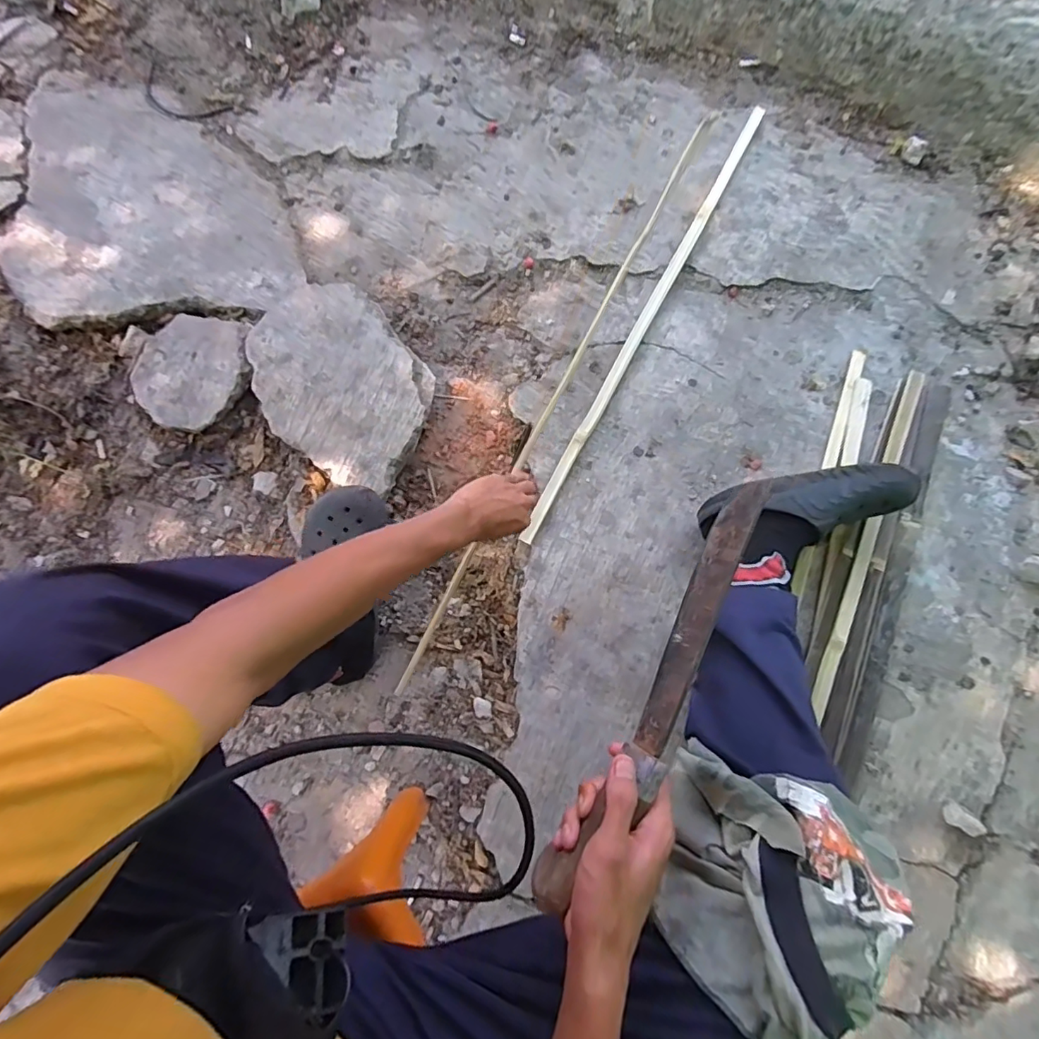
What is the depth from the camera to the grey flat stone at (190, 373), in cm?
86.9
